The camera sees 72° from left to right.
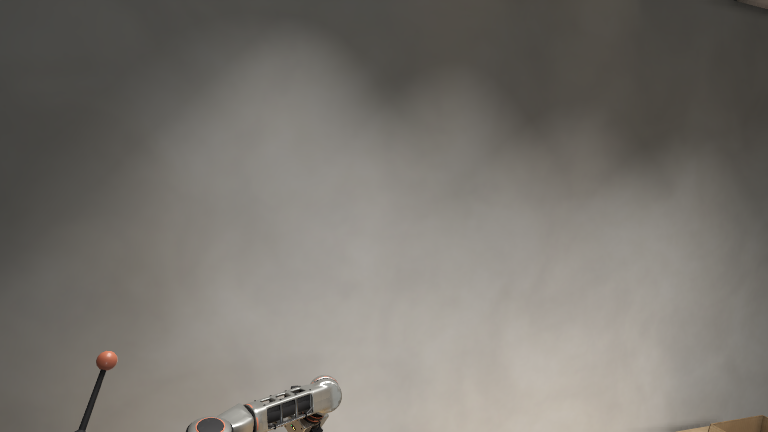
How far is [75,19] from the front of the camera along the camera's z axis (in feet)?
4.079

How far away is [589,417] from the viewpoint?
2029 millimetres

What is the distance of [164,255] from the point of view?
1.388 meters

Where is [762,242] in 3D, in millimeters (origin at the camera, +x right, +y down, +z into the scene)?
(1606, 112, 2257)

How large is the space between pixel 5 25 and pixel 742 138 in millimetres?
2466

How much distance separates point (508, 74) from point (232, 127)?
0.872 m

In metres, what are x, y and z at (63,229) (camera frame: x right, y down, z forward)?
(-0.780, 0.033, 1.295)

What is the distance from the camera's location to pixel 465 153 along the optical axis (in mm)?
1673

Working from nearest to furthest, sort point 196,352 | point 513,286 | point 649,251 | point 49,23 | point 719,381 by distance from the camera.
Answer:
point 49,23
point 196,352
point 513,286
point 649,251
point 719,381

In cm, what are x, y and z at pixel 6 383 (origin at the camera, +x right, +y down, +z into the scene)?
(-91.9, 40.8, 129.6)

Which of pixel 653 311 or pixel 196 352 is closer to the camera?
pixel 196 352

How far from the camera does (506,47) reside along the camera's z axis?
5.491ft

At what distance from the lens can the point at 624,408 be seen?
6.863 feet

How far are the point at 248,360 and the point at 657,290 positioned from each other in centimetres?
155.6

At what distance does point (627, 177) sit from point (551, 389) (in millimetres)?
819

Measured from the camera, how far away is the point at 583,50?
70.19 inches

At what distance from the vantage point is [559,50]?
1.748 meters

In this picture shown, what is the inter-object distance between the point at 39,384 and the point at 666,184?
6.923 feet

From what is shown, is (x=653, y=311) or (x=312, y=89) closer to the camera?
(x=312, y=89)

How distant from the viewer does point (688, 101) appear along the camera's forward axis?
198.9cm

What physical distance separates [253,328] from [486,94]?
3.271 ft

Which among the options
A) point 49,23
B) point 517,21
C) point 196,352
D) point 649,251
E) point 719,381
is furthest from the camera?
point 719,381

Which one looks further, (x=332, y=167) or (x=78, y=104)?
(x=332, y=167)
